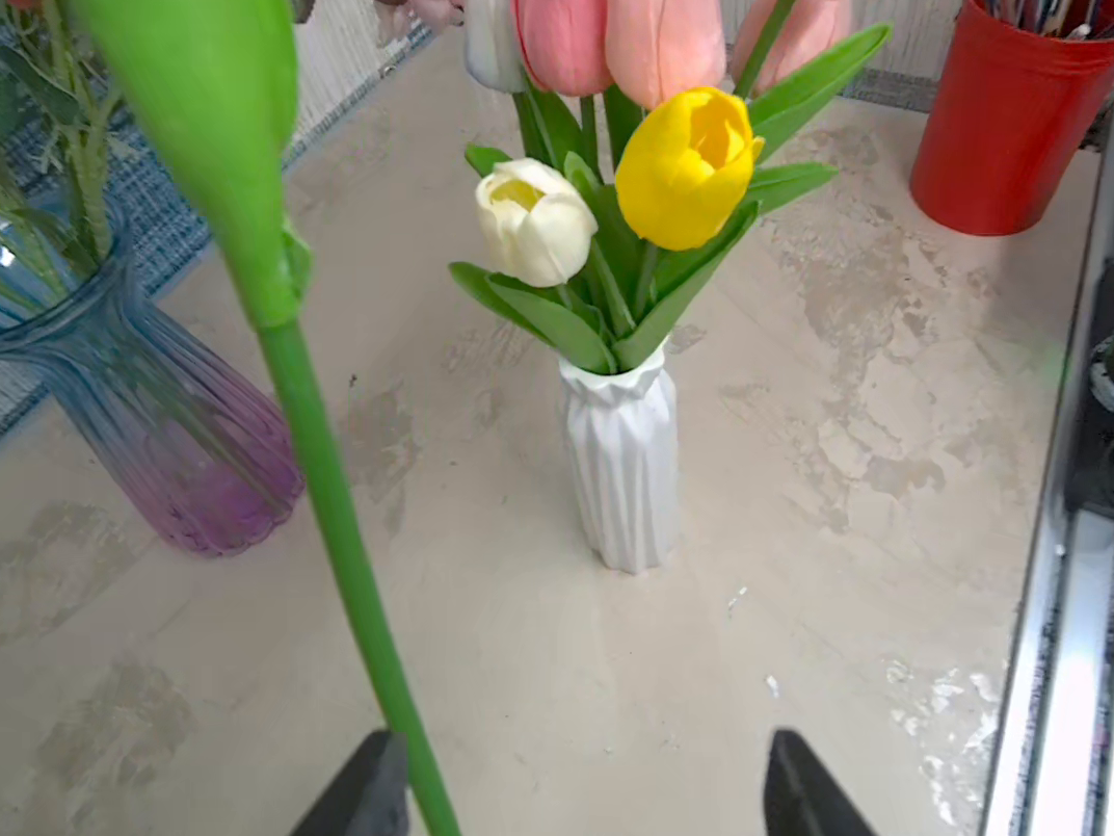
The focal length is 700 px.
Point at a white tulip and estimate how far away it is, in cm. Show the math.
Location: (535, 219)
Opposite edges: (489, 175), (574, 274)
Size in the image = sqrt((574 - 489)**2 + (274 - 175)**2) = 130 px
True size ~ 3.5 cm
Depth = focal length * true size / size in the image = 700 * 3.5 / 130 = 18.8 cm
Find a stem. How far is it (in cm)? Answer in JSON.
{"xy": [369, 618], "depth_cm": 10.2}
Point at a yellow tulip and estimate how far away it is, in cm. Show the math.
Location: (688, 159)
Opposite edges: (641, 235), (733, 97)
Size in the image = sqrt((733 - 641)**2 + (235 - 97)**2) = 166 px
True size ~ 4.1 cm
Depth = focal length * true size / size in the image = 700 * 4.1 / 166 = 17.3 cm
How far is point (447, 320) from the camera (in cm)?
58.3
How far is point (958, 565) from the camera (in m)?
0.419
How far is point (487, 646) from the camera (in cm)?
42.3
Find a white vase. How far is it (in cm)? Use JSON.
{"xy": [618, 414], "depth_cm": 31.4}
